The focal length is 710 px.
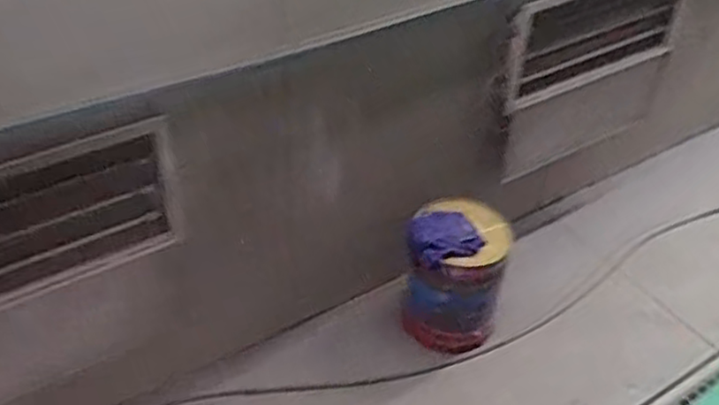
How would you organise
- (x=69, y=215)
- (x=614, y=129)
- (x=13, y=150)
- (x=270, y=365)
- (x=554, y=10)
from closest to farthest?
(x=13, y=150), (x=69, y=215), (x=554, y=10), (x=270, y=365), (x=614, y=129)

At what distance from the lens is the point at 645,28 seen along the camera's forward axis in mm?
1840

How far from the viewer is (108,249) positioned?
1.279 m

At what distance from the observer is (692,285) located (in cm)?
207.1

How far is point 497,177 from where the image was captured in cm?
193.1

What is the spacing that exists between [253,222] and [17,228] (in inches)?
27.29

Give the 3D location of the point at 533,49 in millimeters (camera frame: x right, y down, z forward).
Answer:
(410, -358, 1658)

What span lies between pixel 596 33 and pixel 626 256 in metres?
0.762

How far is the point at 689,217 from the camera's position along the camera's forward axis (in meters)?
2.235

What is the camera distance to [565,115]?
1884 millimetres

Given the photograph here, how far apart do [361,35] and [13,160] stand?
710 mm

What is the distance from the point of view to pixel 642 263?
215.1 centimetres

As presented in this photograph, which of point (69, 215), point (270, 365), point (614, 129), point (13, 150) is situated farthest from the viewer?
point (614, 129)

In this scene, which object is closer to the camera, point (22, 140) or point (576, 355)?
point (22, 140)

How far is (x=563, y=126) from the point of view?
1.914 meters

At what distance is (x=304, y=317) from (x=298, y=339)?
6.1cm

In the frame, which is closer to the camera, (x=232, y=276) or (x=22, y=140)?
(x=22, y=140)

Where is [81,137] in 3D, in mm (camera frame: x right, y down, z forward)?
(-445, -104, 1130)

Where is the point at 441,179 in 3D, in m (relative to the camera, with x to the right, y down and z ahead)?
(0.221, -0.061, 1.913)

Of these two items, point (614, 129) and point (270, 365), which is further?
point (614, 129)

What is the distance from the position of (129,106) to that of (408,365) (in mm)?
1011

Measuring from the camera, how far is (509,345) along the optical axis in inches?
73.18

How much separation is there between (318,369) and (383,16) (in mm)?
895
